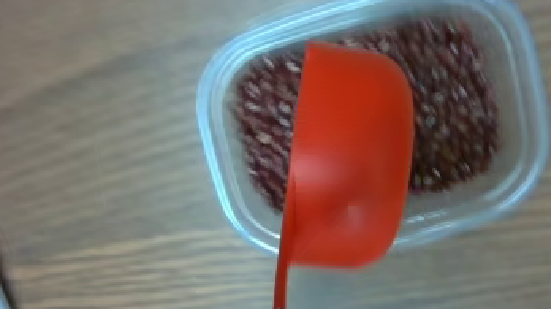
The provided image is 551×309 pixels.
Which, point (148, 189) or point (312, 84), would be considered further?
point (148, 189)

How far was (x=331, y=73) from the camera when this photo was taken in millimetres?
132

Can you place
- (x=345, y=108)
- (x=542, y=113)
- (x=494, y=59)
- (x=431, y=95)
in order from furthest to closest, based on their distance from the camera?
(x=431, y=95)
(x=494, y=59)
(x=542, y=113)
(x=345, y=108)

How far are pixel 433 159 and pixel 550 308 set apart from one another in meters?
0.131

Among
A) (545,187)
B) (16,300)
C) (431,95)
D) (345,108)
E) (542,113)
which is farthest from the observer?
(16,300)

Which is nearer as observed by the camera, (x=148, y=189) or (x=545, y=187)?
(x=545, y=187)

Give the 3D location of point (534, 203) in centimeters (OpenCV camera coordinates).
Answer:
(15.7, 3.0, 30.3)

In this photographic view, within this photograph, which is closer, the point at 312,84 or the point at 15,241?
the point at 312,84

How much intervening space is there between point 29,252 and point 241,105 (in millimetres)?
191

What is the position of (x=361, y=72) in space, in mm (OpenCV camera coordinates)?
(22, -21, 133)

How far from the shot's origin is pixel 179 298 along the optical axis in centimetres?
34.2

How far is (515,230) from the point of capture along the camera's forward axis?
306 millimetres

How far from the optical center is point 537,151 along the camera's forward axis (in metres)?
0.231

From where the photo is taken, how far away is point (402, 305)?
32.2cm

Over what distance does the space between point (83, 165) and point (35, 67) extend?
6.8 cm

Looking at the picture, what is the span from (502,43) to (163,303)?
259 millimetres

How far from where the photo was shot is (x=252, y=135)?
0.282 metres

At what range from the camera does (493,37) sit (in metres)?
0.243

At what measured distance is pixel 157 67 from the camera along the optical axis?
12.74 inches

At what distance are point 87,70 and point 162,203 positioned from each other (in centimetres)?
9.6

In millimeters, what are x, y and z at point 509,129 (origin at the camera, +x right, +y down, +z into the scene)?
(118, -13, 255)

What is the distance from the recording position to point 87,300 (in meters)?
0.352

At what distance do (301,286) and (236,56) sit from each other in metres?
0.160
